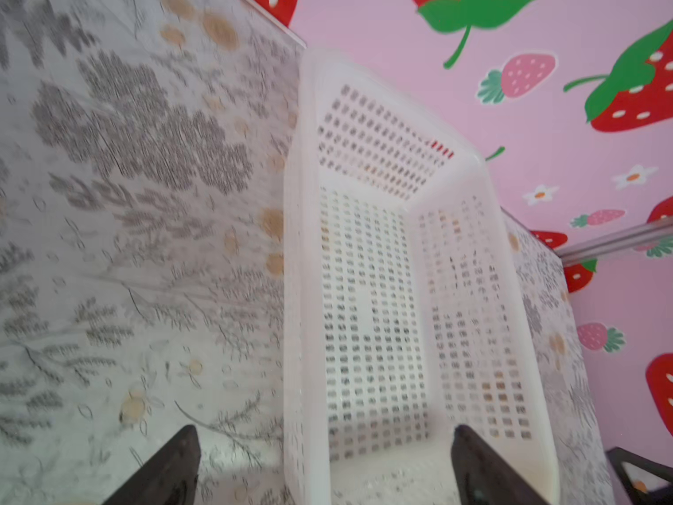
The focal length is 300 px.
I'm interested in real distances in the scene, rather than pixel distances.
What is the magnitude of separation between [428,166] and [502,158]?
30.1 centimetres

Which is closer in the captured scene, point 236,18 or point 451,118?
point 236,18

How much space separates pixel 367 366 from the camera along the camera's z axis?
30.5cm

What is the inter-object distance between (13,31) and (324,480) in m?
0.336

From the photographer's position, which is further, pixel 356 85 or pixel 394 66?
pixel 394 66

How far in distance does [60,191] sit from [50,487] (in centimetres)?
16.6

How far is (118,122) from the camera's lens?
229mm

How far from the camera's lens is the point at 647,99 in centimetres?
47.0

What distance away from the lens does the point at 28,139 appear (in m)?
0.193

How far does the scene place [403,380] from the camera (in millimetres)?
328

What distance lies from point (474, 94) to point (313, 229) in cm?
43.6

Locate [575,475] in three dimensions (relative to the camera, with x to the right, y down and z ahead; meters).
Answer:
(0.410, 0.357, 0.501)

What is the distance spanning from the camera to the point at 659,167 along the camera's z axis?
1.873ft

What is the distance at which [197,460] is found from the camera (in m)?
0.088

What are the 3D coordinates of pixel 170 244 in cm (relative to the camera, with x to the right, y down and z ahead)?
(-12.7, -0.5, 22.4)

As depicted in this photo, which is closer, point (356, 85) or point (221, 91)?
point (356, 85)

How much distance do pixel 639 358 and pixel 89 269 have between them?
959mm

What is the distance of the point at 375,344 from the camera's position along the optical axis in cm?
31.9

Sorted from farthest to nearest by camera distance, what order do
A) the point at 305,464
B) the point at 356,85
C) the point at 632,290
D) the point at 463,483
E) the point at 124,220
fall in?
the point at 632,290 > the point at 356,85 > the point at 124,220 > the point at 305,464 > the point at 463,483

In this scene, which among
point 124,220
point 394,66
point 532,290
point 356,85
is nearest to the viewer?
point 124,220

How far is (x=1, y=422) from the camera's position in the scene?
5.76 inches

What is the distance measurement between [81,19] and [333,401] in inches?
14.10

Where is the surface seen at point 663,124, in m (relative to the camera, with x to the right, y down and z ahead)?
(0.518, -0.188, 0.503)
